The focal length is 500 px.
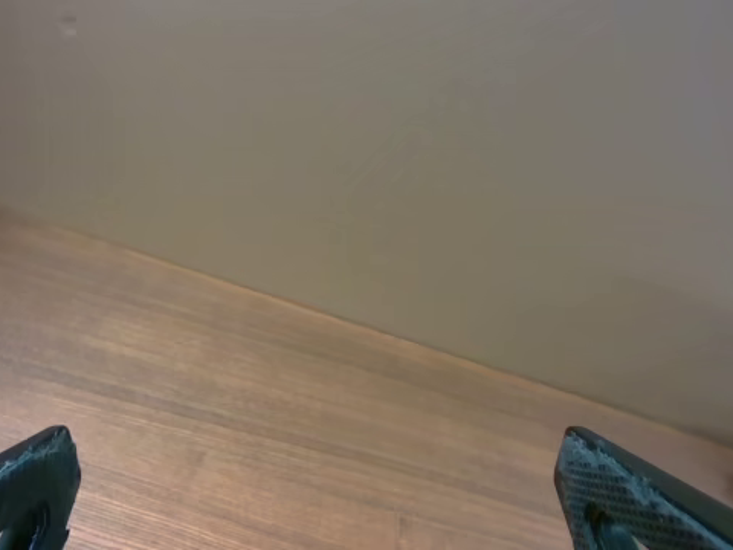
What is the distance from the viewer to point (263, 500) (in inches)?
14.35

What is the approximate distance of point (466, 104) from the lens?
0.528m

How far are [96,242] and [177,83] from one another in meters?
0.235

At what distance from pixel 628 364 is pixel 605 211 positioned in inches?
8.50

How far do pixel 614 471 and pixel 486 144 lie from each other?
19.81 inches

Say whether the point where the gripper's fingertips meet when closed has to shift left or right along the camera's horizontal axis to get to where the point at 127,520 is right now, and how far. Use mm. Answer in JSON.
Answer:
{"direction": "left", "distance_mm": 148}

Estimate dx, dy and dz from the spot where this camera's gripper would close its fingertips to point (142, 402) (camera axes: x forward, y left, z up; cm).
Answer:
(31.0, 18.1, -7.5)

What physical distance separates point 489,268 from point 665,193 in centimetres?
19.8

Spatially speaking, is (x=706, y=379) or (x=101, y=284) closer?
(x=101, y=284)

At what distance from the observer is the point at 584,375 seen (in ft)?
2.206

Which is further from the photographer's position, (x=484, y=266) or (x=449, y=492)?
(x=484, y=266)

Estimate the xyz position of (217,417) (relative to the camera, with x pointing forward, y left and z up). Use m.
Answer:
(0.421, 0.130, -0.124)

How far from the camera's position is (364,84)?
522 millimetres

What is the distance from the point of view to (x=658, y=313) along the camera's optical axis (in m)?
0.628

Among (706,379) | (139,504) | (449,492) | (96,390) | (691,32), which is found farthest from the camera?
(706,379)

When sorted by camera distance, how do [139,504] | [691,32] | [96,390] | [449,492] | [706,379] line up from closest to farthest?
[139,504], [96,390], [449,492], [691,32], [706,379]

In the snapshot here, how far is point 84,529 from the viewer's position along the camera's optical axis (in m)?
0.296

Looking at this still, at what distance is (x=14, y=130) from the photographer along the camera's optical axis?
55.3cm

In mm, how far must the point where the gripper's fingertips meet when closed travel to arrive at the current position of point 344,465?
357

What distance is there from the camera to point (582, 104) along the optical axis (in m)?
0.525

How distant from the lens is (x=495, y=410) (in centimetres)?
58.9

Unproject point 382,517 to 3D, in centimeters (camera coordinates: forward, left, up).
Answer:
(39.3, -1.2, -19.2)

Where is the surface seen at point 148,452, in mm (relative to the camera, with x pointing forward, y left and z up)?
(363, 166, -136)

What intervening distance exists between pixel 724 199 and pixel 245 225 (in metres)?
0.533

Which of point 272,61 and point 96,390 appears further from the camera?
point 272,61

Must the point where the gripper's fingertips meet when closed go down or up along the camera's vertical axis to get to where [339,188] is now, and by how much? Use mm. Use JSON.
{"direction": "up", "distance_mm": 133}

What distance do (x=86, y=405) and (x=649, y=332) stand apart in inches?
24.79
